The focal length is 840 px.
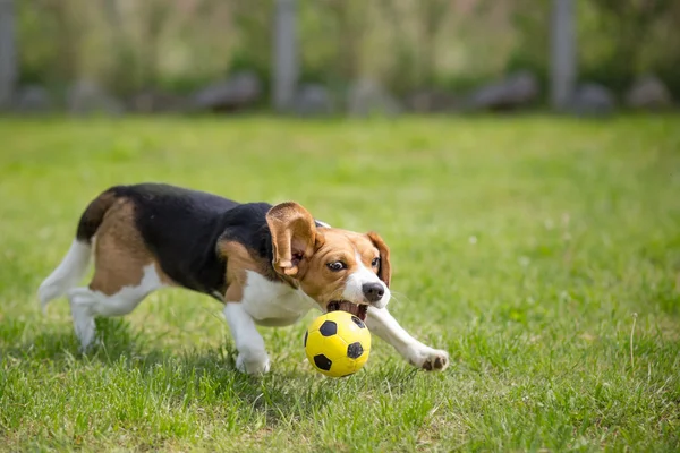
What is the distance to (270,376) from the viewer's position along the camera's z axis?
4.15 meters

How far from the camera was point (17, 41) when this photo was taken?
671 inches

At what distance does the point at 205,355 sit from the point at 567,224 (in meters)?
4.40

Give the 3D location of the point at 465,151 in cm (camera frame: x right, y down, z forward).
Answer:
(194, -117, 1302)

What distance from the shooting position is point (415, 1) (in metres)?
16.1

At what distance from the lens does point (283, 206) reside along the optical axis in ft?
12.7

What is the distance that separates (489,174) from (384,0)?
606 centimetres

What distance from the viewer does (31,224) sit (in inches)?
331

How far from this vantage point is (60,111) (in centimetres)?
1739

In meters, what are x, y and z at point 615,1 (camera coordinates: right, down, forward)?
(5.12, -4.17, 15.61)

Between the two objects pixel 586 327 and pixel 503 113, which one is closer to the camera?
pixel 586 327

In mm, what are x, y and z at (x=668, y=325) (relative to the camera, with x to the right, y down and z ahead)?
(1990, 601, 5105)

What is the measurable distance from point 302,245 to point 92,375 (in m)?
1.24

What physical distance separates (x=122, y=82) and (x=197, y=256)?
44.8ft

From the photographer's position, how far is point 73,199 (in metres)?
9.75

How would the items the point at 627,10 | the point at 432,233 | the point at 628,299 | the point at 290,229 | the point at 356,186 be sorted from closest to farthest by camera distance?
the point at 290,229 < the point at 628,299 < the point at 432,233 < the point at 356,186 < the point at 627,10

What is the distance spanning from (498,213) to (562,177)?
7.51 ft

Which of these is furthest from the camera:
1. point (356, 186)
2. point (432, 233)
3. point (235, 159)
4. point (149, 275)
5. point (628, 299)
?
point (235, 159)

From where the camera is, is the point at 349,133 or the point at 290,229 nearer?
the point at 290,229

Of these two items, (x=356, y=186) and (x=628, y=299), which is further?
(x=356, y=186)

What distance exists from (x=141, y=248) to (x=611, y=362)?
101 inches

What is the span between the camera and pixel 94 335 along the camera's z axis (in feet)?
15.5

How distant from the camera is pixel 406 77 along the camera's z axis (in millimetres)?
16484
